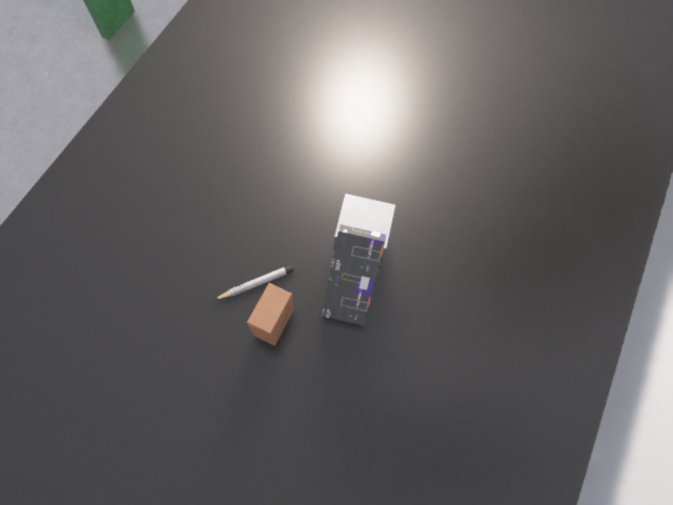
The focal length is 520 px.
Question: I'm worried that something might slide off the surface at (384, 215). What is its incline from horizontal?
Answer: Approximately 0°

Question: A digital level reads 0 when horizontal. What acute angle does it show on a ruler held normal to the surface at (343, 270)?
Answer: Approximately 37°

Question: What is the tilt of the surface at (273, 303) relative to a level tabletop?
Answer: Approximately 0°

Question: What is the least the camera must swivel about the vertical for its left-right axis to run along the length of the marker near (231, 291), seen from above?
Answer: Approximately 24°

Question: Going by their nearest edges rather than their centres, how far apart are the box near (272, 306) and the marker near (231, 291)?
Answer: Approximately 30 millimeters

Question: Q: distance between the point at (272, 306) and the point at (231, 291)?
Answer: Approximately 114 millimeters

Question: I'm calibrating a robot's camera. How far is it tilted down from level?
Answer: Approximately 68°

